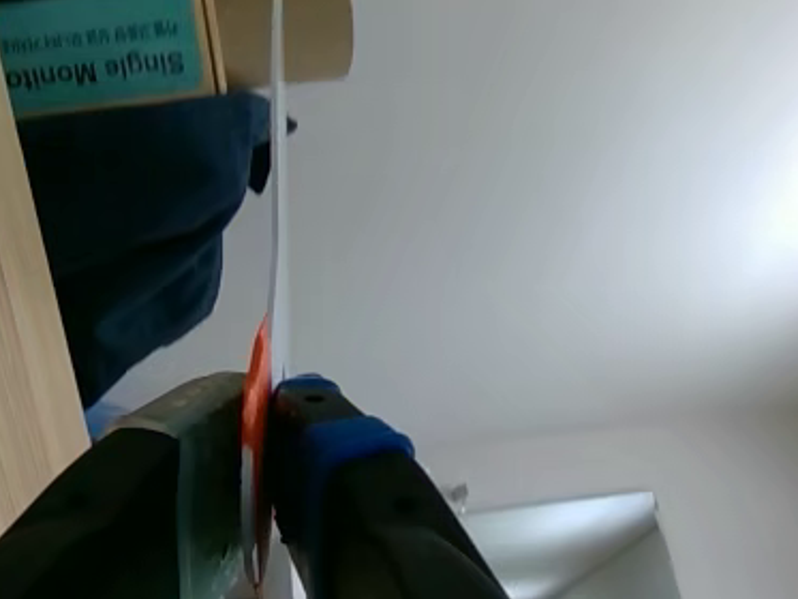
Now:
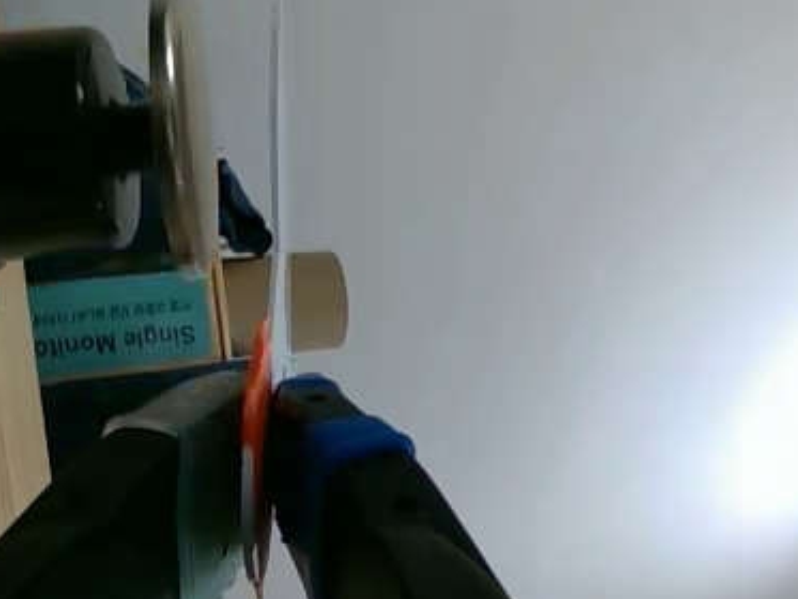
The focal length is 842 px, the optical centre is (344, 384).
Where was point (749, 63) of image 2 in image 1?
out of view
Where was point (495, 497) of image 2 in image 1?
[505, 253]
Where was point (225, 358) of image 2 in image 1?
[219, 90]
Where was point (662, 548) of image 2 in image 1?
[671, 305]
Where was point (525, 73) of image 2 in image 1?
out of view
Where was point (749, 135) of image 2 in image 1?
out of view
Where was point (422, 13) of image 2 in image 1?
out of view
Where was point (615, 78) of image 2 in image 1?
out of view
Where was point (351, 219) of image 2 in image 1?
out of view
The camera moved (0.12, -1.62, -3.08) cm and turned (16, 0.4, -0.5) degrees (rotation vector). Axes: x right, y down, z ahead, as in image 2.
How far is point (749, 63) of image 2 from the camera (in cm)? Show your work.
In image 1: out of view, so can't triangulate
Depth: about 98.9 cm
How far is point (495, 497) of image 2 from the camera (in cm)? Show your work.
In image 1: (505, 253)
Lens distortion: small
With the camera's turn undone = (505, 253) rotated by (-16, -0.4, 0.5) degrees = (498, 491)
Shift in y = 491 - 497 = -6 px, too small to triangulate
Depth: about 161.6 cm
